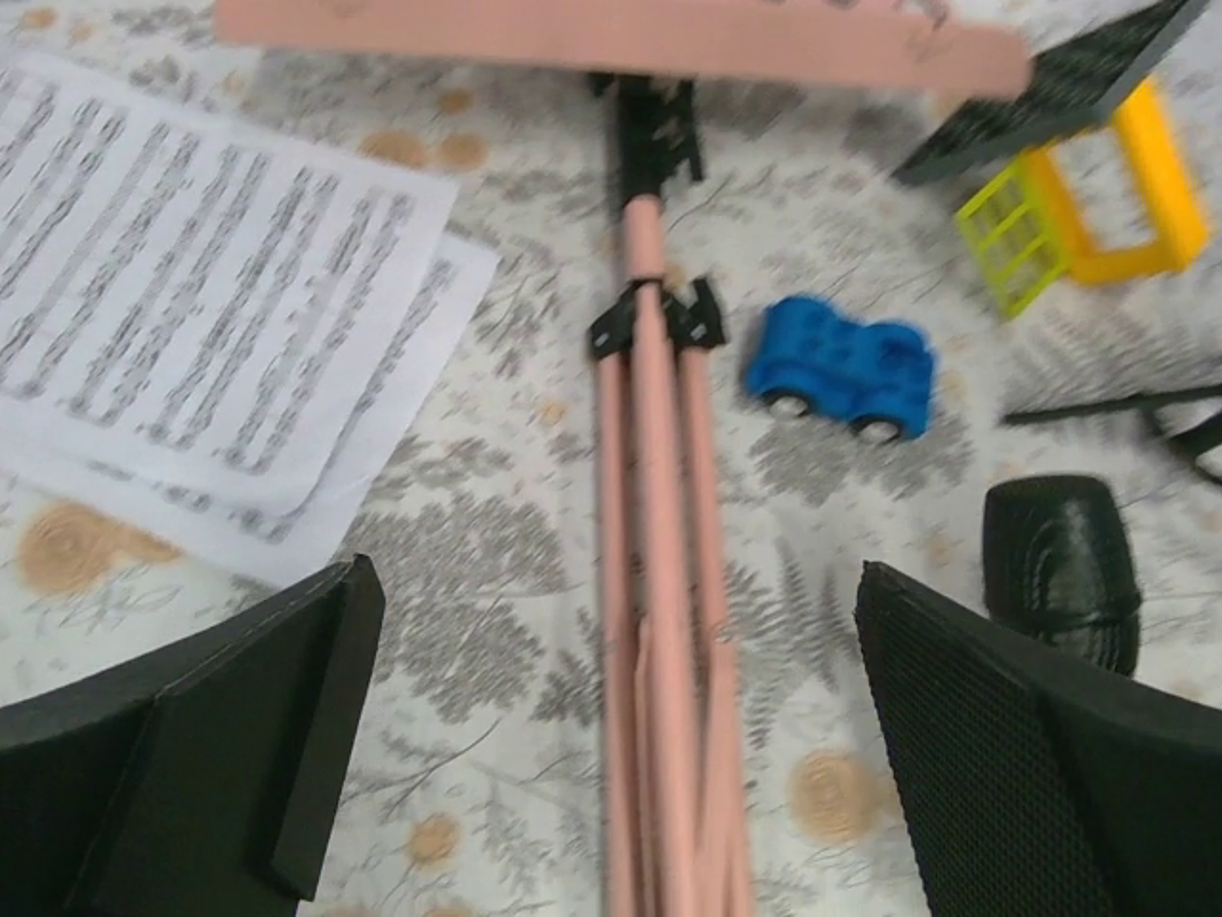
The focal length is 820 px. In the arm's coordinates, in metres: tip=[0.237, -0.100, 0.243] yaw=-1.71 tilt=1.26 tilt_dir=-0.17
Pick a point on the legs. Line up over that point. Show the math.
Legs: at (653, 574)
Spot straight below the gripper: (569, 709)
Gap right in the image ~ 0.033 m
Gap up in the image ~ 0.053 m
Image right, in the arm's axes = (cos(yaw), sin(yaw)) = (cos(-1.71), sin(-1.71)) = (-0.139, -0.990)
Image up, in the arm's axes = (-sin(yaw), cos(yaw)) = (0.990, -0.139)
Move = gap right * image right + gap up * image up = 0.033 * (-0.139, -0.990) + 0.053 * (0.990, -0.139) = (0.048, -0.040) m
New position = tip + move = (0.237, -0.100) + (0.048, -0.040) = (0.285, -0.140) m
Distance to move = sqrt(0.048**2 + (-0.040)**2) = 0.062 m
Lined up already (within 0.02 m)? 0.062 >= 0.02, so no
